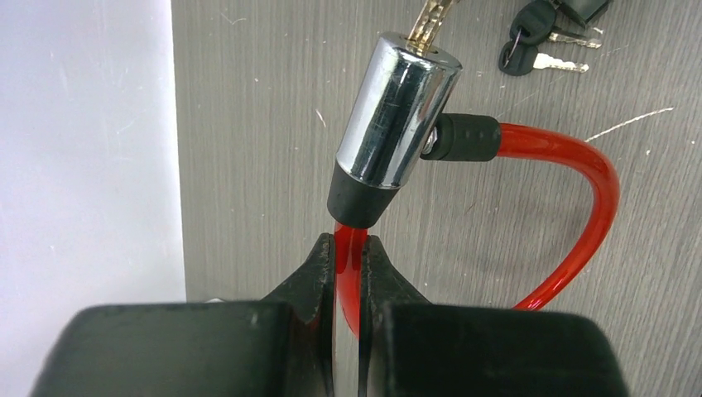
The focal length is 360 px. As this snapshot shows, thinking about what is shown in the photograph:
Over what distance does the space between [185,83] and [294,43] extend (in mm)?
252

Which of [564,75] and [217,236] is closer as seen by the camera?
[564,75]

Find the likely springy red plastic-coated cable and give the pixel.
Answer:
(606,192)

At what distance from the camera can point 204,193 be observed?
1.964 ft

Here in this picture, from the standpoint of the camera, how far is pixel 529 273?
0.31 metres

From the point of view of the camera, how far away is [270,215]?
505 mm

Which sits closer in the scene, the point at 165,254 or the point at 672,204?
the point at 672,204

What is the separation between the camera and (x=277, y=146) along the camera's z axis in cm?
47.2

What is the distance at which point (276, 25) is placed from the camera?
437 millimetres

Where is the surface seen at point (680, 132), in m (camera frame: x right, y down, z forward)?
(0.221, -0.046, 0.237)

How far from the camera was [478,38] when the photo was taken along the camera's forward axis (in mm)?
302

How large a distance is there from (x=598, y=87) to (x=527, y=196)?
0.10 meters

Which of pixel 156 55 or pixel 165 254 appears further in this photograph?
pixel 165 254

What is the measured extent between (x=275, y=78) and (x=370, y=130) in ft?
1.28

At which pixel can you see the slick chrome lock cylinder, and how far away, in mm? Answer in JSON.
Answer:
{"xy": [397, 117], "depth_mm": 96}

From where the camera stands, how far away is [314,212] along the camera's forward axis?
1.483 ft

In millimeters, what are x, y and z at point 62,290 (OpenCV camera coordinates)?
(-445, 139, 547)

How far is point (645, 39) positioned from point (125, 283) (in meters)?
0.75

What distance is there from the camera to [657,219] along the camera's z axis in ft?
0.83
